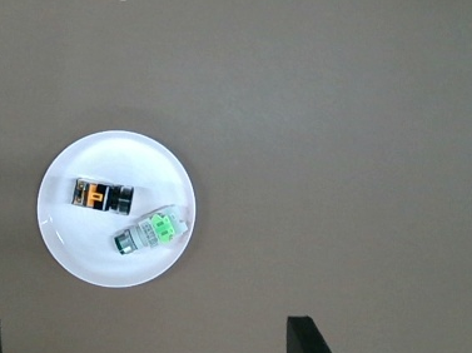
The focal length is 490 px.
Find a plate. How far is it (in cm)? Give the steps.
Position in the image: (124, 158)
Opposite edges: (38, 209), (194, 209)
Apparent span = 194 - 38 = 156 px
Actual span: about 18.2 cm
Distance from the camera = focal length * actual span / apparent span = 490 * 18.2 / 156 = 57.2 cm
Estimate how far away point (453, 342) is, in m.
0.601
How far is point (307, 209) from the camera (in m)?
0.588
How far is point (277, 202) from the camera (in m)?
0.587
